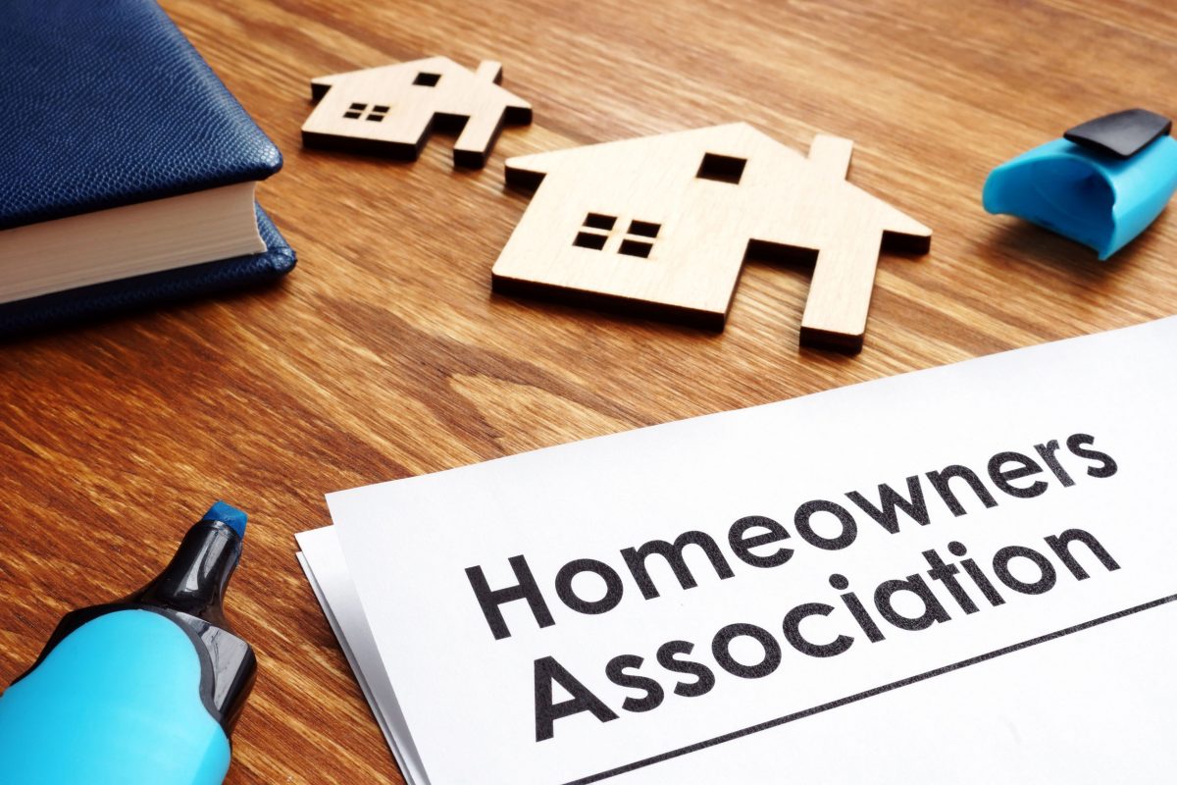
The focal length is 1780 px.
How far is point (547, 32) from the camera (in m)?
0.39
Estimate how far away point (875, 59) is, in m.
0.38
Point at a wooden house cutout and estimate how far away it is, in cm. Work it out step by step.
Location: (700, 225)
Opposite edges: (520, 222), (930, 235)
Span in pixels = sqrt((930 - 520)**2 + (235 - 222)**2) = 410 px
True span ~ 7.4 cm
Distance from the camera = focal length * true span / span in pixels = 1780 * 7.4 / 410 = 32.1 cm
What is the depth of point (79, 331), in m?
0.30
